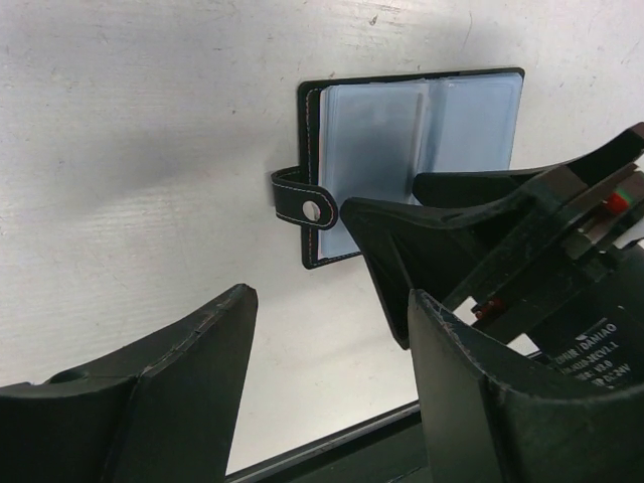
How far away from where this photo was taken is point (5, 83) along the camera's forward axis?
0.159 meters

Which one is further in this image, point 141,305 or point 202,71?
point 141,305

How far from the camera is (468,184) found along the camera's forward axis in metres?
0.231

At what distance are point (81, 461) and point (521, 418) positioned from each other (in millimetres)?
57

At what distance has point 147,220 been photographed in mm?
203

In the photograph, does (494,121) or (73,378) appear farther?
(494,121)

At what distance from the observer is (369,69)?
22.5cm

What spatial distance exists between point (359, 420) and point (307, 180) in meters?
0.217

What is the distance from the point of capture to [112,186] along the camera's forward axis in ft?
0.622

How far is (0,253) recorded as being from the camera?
0.180 meters

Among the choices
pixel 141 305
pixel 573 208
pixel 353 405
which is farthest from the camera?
pixel 353 405

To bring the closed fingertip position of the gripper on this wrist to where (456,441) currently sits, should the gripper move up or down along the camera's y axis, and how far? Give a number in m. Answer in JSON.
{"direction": "down", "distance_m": 0.020}

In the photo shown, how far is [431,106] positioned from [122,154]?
0.537ft

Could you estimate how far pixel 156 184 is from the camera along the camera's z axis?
19.8cm

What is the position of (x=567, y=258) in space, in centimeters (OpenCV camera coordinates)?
(8.2, 0.6, 14.0)

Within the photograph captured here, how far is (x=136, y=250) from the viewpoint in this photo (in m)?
0.206

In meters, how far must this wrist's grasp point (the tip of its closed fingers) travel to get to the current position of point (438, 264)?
0.059

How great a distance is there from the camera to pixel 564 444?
0.046 meters

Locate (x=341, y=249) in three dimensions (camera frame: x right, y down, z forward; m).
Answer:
(0.012, 0.004, 0.256)

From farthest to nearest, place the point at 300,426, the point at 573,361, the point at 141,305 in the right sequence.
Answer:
1. the point at 300,426
2. the point at 141,305
3. the point at 573,361

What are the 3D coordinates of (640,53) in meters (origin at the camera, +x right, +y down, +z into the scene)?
(0.252, -0.148, 0.329)

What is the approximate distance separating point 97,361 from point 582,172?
193 mm

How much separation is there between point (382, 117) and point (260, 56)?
2.88 inches

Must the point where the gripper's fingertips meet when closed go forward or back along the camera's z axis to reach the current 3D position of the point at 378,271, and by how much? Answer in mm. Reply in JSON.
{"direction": "forward", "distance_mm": 62}

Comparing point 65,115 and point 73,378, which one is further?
point 65,115

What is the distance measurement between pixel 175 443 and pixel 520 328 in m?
0.131

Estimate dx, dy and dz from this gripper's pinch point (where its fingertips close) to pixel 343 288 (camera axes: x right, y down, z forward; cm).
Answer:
(1.1, 1.1, 13.1)
